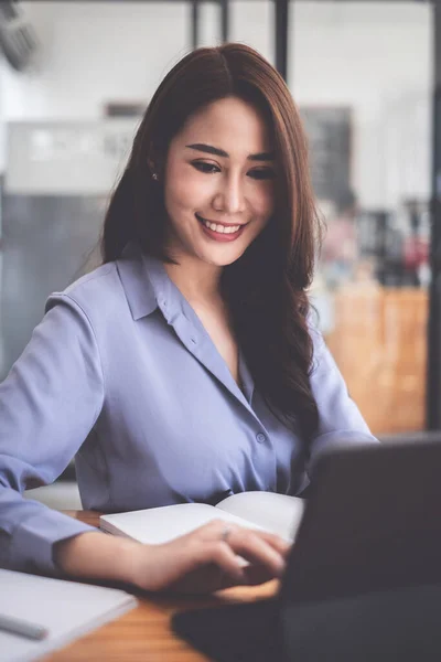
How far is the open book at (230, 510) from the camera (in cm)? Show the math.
Opposite edges: (100, 518), (301, 518)
True size: about 18.4 cm
Size in pixels = 301 - 100 = 201 px
Focal length: about 1350 px
Distance = focal length * true size / size in pixels = 1350 * 18.4 / 201 = 123.6 cm
